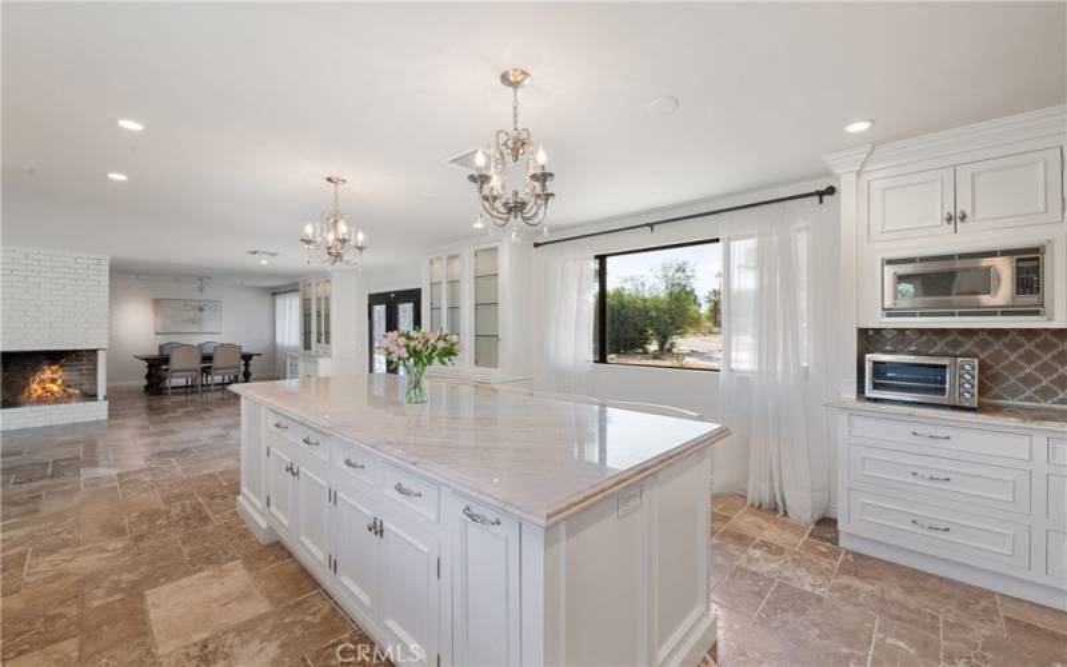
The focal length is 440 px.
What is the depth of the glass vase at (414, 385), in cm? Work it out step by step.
Endpoints: (415, 363), (414, 403)
Real size ≈ 22.9 cm
Size in pixels = √((415 - 414)² + (403 - 363)²) = 40 px
Distance = focal length × real size / size in pixels = 440 × 22.9 / 40 = 251.9 cm
